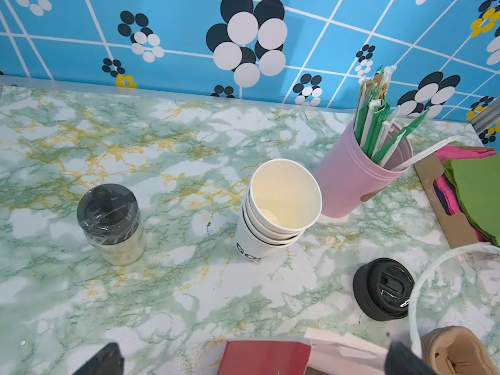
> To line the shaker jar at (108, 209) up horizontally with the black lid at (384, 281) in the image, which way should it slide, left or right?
right
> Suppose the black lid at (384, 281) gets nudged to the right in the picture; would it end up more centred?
no
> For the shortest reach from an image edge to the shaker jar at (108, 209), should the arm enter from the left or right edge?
left
